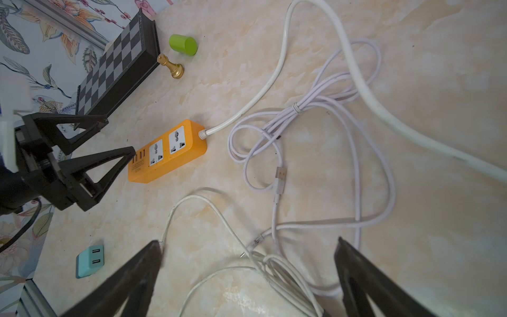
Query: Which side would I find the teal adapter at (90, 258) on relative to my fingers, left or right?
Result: For the teal adapter at (90, 258), it's left.
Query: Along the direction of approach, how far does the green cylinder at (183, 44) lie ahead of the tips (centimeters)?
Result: 31 cm ahead.
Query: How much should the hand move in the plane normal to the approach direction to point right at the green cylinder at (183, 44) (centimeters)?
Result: Move 12 cm left and 11 cm up.
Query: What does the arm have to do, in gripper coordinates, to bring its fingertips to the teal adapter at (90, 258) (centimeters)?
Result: Shift 30 cm left, 23 cm down and 15 cm forward.
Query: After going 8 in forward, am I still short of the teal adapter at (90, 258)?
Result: Nope
